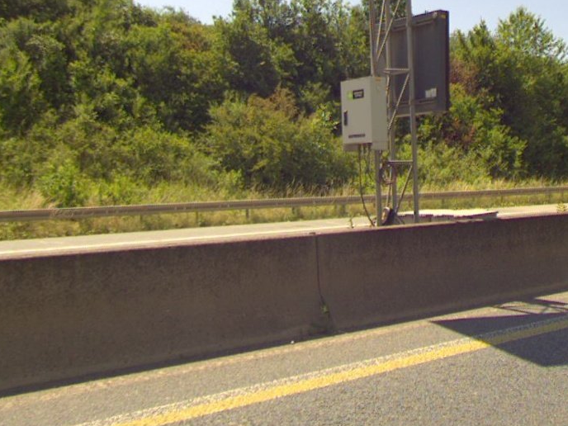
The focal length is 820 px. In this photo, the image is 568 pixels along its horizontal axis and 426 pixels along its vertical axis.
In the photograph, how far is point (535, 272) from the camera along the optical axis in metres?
8.66

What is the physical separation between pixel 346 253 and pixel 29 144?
2457 centimetres

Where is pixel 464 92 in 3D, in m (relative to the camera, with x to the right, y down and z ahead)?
(10.14, -6.52, 45.04)

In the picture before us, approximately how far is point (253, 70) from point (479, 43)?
16880 mm

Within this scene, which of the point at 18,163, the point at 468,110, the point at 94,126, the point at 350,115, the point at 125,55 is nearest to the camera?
the point at 350,115

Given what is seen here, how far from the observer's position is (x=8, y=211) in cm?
2342

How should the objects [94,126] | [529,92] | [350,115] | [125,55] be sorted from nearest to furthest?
[350,115] → [94,126] → [125,55] → [529,92]

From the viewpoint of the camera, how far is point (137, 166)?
3159cm

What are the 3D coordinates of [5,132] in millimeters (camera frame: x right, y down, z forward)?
(-9955, -2820, 30146)

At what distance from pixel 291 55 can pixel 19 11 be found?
1273 centimetres

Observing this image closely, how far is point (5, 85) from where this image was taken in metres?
30.9

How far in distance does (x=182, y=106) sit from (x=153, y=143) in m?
4.41

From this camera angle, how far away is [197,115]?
3612 centimetres

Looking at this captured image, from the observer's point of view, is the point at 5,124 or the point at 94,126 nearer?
the point at 5,124

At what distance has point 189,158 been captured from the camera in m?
32.2

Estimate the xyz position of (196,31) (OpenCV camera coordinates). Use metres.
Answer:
(-4.06, -8.20, 38.40)

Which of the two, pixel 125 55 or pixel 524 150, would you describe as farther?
pixel 524 150

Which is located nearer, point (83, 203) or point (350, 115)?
point (350, 115)

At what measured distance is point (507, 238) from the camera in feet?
28.0

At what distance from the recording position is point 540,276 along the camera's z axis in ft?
28.4

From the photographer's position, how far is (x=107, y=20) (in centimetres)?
3735

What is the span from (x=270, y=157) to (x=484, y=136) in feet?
50.9

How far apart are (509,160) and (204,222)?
23043 mm
